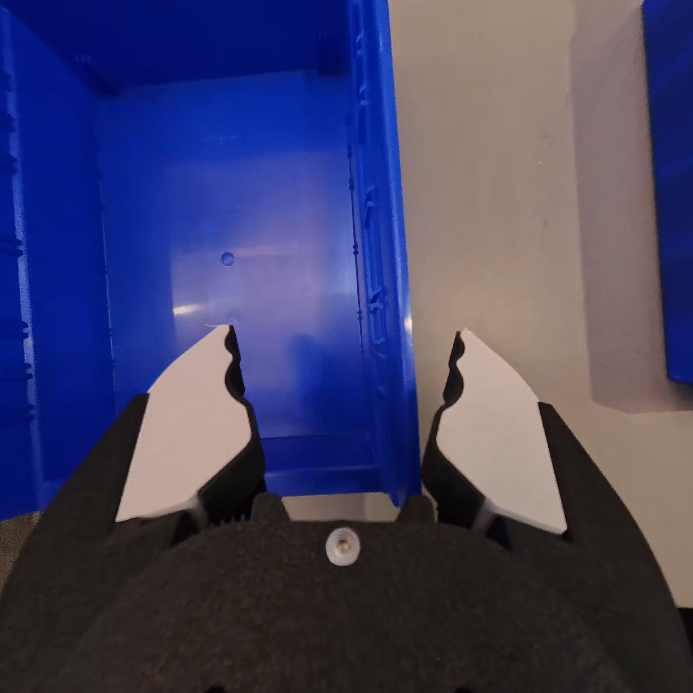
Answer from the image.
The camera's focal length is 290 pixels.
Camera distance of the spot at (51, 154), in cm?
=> ~18.3 cm.
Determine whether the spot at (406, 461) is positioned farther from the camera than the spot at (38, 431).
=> Nope.
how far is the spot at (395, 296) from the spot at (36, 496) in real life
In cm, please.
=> ~22.5 cm.
